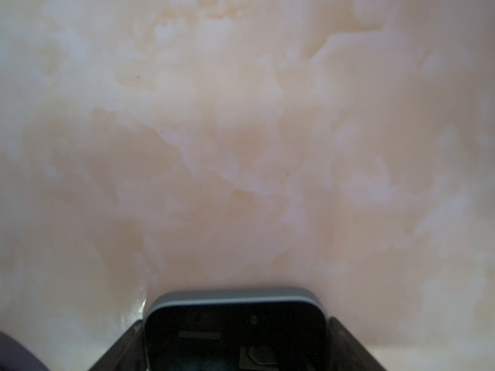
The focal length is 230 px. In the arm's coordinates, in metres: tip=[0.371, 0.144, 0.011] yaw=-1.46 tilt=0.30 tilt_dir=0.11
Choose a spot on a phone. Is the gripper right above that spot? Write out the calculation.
Phone: at (237, 346)
Going straight down, the gripper lands at: (231, 331)
Gap right in the image ≈ 0.002 m
Gap up in the image ≈ -0.002 m
Image right, in the arm's axes = (cos(yaw), sin(yaw)) = (cos(-1.46), sin(-1.46)) = (0.111, -0.994)
Image up, in the arm's axes = (-sin(yaw), cos(yaw)) = (0.994, 0.111)
Move = gap right × image right + gap up × image up = 0.002 × (0.111, -0.994) + (-0.002) × (0.994, 0.111) = (-0.002, -0.002) m
Target = tip + move = (0.371, 0.144) + (-0.002, -0.002) = (0.369, 0.142) m
Distance to move = √((-0.002)² + (-0.002)²) = 0.003 m
Lined up (within 0.02 m)? 0.003 < 0.02, so yes
